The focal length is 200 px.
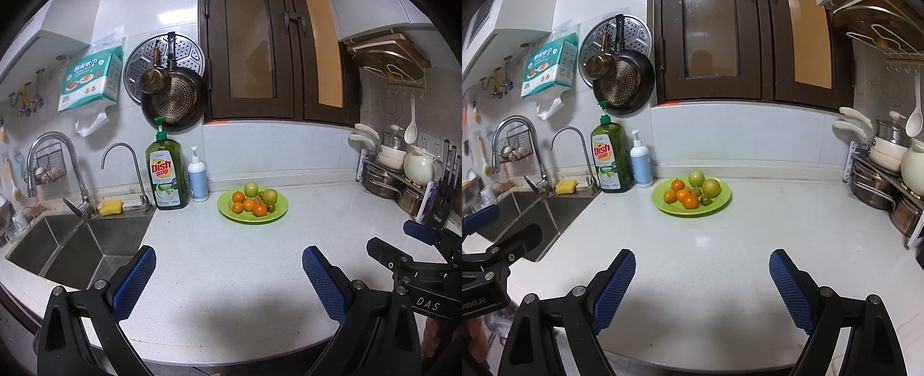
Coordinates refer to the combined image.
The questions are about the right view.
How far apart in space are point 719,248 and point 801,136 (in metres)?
0.480

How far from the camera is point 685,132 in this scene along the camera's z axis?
2.057 feet

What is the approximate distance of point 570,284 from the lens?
11.31 inches

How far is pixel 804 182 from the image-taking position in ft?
2.017

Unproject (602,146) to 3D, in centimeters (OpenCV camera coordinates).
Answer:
(-27.3, -12.7, 53.9)

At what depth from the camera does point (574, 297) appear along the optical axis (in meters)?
0.065

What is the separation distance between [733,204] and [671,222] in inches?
6.92

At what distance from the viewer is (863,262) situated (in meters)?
0.268

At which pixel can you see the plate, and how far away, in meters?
(719, 205), 0.482 meters

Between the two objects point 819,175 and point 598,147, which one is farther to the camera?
point 819,175

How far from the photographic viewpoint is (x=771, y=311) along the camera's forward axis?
235 mm

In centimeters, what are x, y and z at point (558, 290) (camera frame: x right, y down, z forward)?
(-26.1, 19.2, 27.0)

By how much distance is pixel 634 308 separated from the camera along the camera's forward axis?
0.256 metres

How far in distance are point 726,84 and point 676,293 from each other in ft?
2.065

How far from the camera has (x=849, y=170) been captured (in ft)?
1.817

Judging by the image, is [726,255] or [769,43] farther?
[769,43]

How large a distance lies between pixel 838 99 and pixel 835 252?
587mm
